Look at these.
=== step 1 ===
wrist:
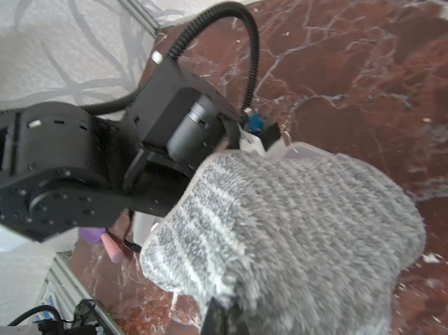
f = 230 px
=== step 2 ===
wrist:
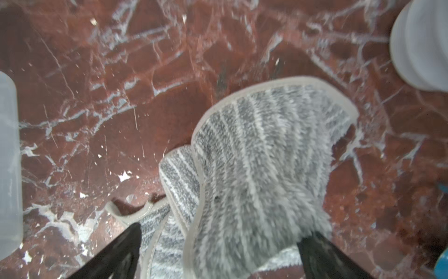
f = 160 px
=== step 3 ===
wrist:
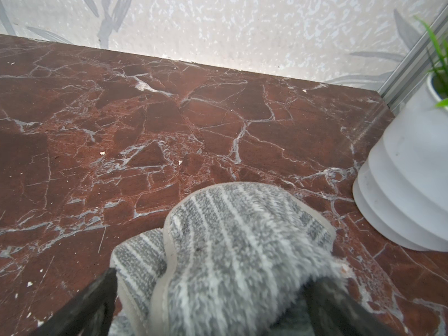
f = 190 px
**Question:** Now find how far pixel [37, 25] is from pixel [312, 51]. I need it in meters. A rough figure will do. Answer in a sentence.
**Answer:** The actual distance between pixel [312, 51] and pixel [37, 25] is close to 0.57 metres.

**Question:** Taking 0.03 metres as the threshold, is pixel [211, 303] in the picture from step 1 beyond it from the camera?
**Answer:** Yes.

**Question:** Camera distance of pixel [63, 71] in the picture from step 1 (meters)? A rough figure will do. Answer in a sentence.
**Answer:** The picture puts pixel [63, 71] in the picture from step 1 at a depth of 0.61 metres.

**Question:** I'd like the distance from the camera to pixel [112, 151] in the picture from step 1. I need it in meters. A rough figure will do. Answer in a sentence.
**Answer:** Looking through the camera, pixel [112, 151] in the picture from step 1 is about 0.18 metres away.

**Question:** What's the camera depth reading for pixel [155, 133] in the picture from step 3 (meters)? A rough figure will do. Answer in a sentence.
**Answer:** Pixel [155, 133] in the picture from step 3 is at a depth of 0.25 metres.

